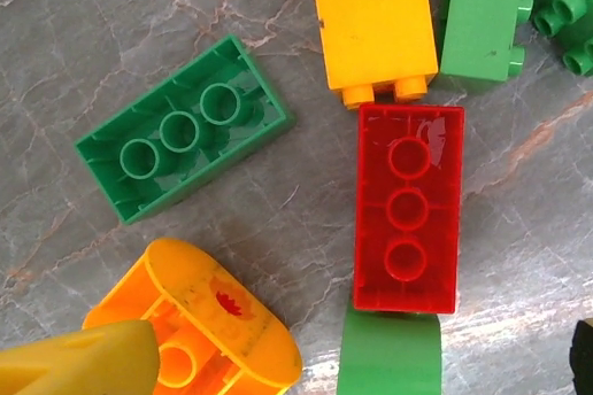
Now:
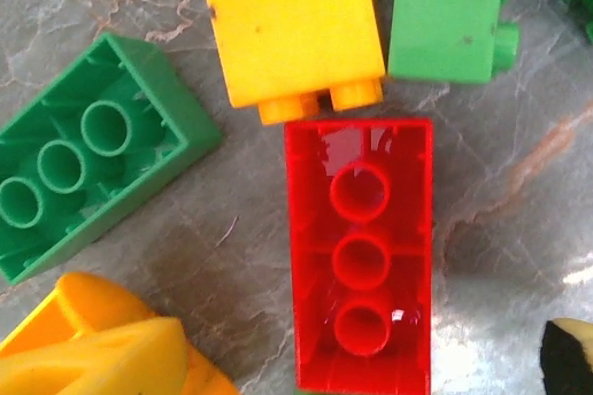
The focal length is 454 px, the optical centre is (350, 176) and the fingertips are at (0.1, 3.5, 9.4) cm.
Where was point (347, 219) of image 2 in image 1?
[399, 177]
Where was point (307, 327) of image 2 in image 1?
[364, 260]
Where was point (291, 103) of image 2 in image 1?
[366, 91]
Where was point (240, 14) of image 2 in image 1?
[342, 26]
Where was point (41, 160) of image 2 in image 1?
[163, 126]
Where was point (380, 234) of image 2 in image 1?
[422, 190]
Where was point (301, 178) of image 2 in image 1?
[366, 146]
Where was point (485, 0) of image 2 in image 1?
[505, 27]
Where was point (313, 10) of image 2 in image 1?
[392, 26]
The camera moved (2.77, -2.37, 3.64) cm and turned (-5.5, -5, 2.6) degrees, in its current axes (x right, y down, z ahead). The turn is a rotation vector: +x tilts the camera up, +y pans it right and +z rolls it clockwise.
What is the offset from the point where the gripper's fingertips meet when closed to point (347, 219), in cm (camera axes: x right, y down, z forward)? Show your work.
Match in image 1: (399, 177)
Lens distortion: small
Corrected for the turn = (399, 177) rotated by (5.5, 5, -2.6) degrees = (439, 130)
Parallax in x = 439 - 347 = 92 px
Pixels from centre = 439 - 350 = 89 px
Depth = (focal length · move right - pixels from centre · move ahead) / parallax = (454 · 2.77 - 89 · 3.64) / 92 = (1257.58 - 323.96) / 92 = 933.62 / 92 = 10.1 cm
Right of the camera = (x - centre x) · depth / focal length = (347 - 350) · 10.1 / 454 = -0.1 cm
Down from the camera = (y - centre y) · depth / focal length = (219 - 176) · 10.1 / 454 = 1.0 cm
Offset = (right, down, depth) - fingertips = (-0.1, 1.0, 10.1) - (0.1, 3.5, 9.4) = (-0.2, -2.5, 0.7) cm
Between the fingers? no
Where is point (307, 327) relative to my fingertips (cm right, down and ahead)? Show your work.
Match in image 1: (364, 260)
Lens distortion: small
Corrected for the turn = (364, 260) rotated by (5.5, 5, -2.6) degrees = (406, 214)
Parallax in y = 214 - 327 = -113 px
Pixels from centre = 214 - 176 = 38 px
Depth = (focal length · move down - pixels from centre · move ahead) / parallax = (454 · (-2.37) - 38 · 3.64) / (-113) = (-1075.98 - 138.32) / (-113) = -1214.3 / (-113) = 10.7 cm
Right of the camera = (x - centre x) · depth / focal length = (307 - 350) · 10.7 / 454 = -1.0 cm
Down from the camera = (y - centre y) · depth / focal length = (327 - 176) · 10.7 / 454 = 3.6 cm
Offset = (right, down, depth) - fingertips = (-1.0, 3.6, 10.7) - (0.1, 3.5, 9.4) = (-1.1, 0.1, 1.3) cm
Between the fingers? maybe
